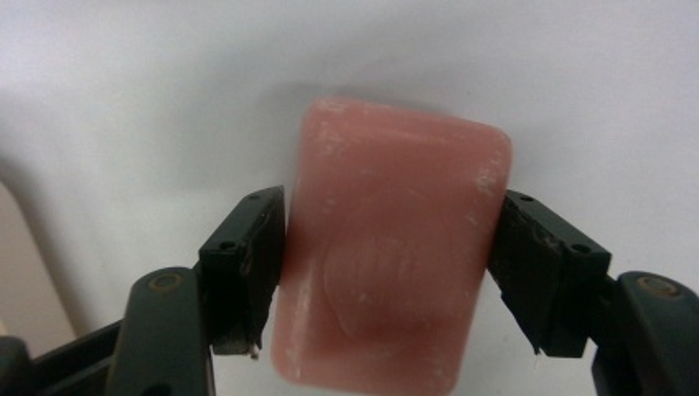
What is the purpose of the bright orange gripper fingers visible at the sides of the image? The gripper fingers are black, not orange; they hold an object.
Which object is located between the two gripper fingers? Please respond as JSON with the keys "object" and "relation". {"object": "pink block resembling a bar of soap", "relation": "between the two gripper fingers"}
I want to know how far the point at column 107, row 286 is from the camera. In cm, please. 11.7 centimeters
Measured from the camera, is the point at column 694, row 210 farther than the pink soap at column 396, row 248? Return a boolean. true
Okay, how far behind the point at column 404, row 350 does the point at column 213, row 71 sit (cm)? 2.5 centimeters
What distance is the point at column 386, row 91 from the camera at (cm)? 10.9 centimeters
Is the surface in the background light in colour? Yes, the background surface is light in colour.
